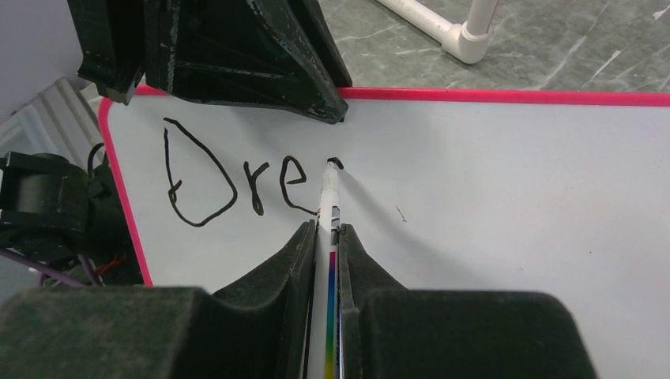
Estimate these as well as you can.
**Question:** What's the z-distance of the spot at 410,226 from the camera? A rough figure will do.
**Answer:** About 19 centimetres

**Question:** What's the z-distance of the spot at 280,306 from the camera? A rough figure will do.
**Answer:** About 7 centimetres

**Question:** What's the z-distance of the spot at 47,133 from the camera? A rough figure will do.
**Answer:** About 50 centimetres

**Question:** What's the z-distance of the spot at 159,20 from the camera? A rough figure will do.
**Answer:** About 11 centimetres

